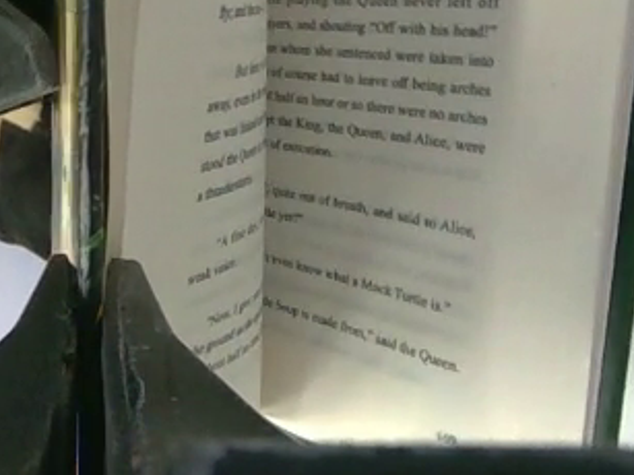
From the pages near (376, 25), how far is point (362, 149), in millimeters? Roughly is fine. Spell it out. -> Twenty-seven millimetres
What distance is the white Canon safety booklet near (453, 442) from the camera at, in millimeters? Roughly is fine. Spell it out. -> Not in frame
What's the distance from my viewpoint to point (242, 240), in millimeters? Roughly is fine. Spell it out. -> One hundred ninety-one millimetres
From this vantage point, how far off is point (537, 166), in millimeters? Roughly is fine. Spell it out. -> One hundred eighty-one millimetres
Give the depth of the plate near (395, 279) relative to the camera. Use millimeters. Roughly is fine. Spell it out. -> No plate in view
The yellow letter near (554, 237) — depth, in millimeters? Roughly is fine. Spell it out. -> No yellow letter visible
